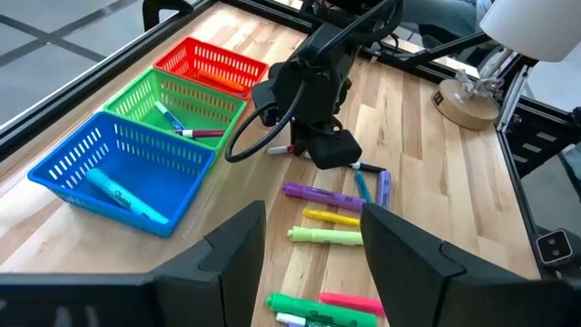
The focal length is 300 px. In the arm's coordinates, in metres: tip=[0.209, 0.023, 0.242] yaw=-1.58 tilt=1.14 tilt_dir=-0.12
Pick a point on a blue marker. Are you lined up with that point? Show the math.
Blue marker: at (127, 196)
Going straight down, the gripper lands: below the image
Offset right in the image: about -0.154 m
Offset up in the image: about 0.146 m
Image right, in the arm's axes = (cos(yaw), sin(yaw)) = (cos(-1.58), sin(-1.58)) = (-0.009, -1.000)
Image up, in the arm's axes = (-sin(yaw), cos(yaw)) = (1.000, -0.009)
Move = offset right * image right + offset up * image up = -0.154 * (-0.009, -1.000) + 0.146 * (1.000, -0.009) = (0.147, 0.153) m
Goal = tip + move = (0.209, 0.023) + (0.147, 0.153) = (0.356, 0.176) m
Length of the move = sqrt(0.147^2 + 0.153^2) = 0.212 m
Lined up (within 0.02 m)? 0.212 >= 0.02, so no
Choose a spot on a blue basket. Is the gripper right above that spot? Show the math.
Blue basket: at (119, 173)
Going straight down, the gripper lands: below the image
Offset right in the image: about -0.183 m
Offset up in the image: about 0.190 m
Image right, in the arm's axes = (cos(yaw), sin(yaw)) = (cos(-1.58), sin(-1.58)) = (-0.009, -1.000)
Image up, in the arm's axes = (-sin(yaw), cos(yaw)) = (1.000, -0.009)
Move = offset right * image right + offset up * image up = -0.183 * (-0.009, -1.000) + 0.190 * (1.000, -0.009) = (0.192, 0.181) m
Goal = tip + move = (0.209, 0.023) + (0.192, 0.181) = (0.401, 0.204) m
Length of the move = sqrt(0.192^2 + 0.181^2) = 0.264 m
Lined up (within 0.02 m)? 0.264 >= 0.02, so no
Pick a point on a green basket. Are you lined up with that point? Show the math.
Green basket: at (182, 104)
Going straight down, the gripper lands: below the image
Offset right in the image: about -0.140 m
Offset up in the image: about 0.326 m
Image right, in the arm's axes = (cos(yaw), sin(yaw)) = (cos(-1.58), sin(-1.58)) = (-0.009, -1.000)
Image up, in the arm's axes = (-sin(yaw), cos(yaw)) = (1.000, -0.009)
Move = offset right * image right + offset up * image up = -0.140 * (-0.009, -1.000) + 0.326 * (1.000, -0.009) = (0.327, 0.137) m
Goal = tip + move = (0.209, 0.023) + (0.327, 0.137) = (0.536, 0.160) m
Length of the move = sqrt(0.327^2 + 0.137^2) = 0.355 m
Lined up (within 0.02 m)? 0.355 >= 0.02, so no
